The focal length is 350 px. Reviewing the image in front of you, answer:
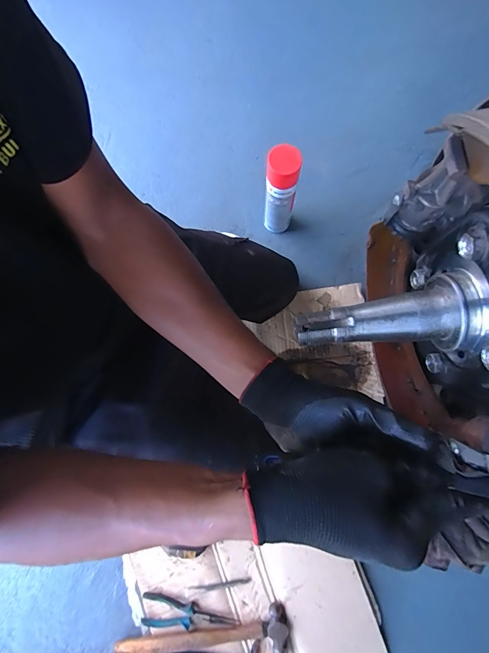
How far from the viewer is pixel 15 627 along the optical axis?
0.731m

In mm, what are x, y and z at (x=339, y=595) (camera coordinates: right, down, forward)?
(193, 548, 704)

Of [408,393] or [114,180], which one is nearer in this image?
[114,180]

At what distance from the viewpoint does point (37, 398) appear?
1.298 ft

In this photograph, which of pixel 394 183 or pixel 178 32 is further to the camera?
pixel 178 32

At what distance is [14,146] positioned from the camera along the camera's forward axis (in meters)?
0.237

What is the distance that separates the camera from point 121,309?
468 mm

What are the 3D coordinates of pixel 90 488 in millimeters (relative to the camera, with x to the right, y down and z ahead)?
(-124, 130, 278)

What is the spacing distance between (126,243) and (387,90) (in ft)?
3.471

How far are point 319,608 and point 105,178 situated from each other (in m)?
0.851

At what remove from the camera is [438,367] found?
0.311 meters

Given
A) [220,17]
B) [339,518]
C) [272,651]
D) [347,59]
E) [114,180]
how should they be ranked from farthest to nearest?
[220,17] > [347,59] > [272,651] > [114,180] > [339,518]

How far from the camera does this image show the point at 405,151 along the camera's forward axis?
36.74 inches

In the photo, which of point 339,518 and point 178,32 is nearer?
point 339,518

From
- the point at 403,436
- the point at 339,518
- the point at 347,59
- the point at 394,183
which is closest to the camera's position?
the point at 339,518

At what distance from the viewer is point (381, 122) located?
1.013m

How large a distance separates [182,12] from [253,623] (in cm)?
180.1

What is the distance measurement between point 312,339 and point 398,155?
2.929 feet

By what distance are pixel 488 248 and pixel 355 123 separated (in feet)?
3.277

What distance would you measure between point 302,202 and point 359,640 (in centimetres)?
103.6

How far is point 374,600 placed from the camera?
709mm

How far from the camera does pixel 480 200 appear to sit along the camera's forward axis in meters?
0.262

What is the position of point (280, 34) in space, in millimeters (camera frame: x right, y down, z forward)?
(124, -1006, 1193)
